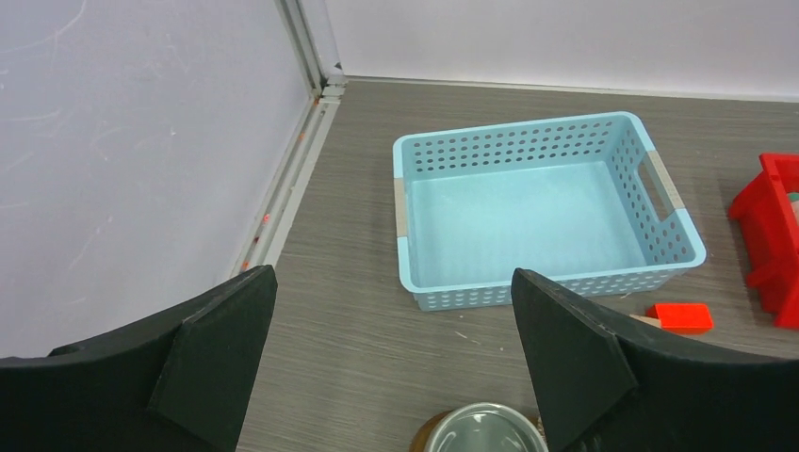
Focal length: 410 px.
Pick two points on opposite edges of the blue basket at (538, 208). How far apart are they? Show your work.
Physical size ≈ 29.8 cm
Edge pixels: (396, 226), (680, 196)
Size in the image = √((680 - 396)² + (226 - 196)²) = 286 px
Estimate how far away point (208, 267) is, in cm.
53.4
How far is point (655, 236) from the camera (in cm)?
44.9
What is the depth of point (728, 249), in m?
0.471
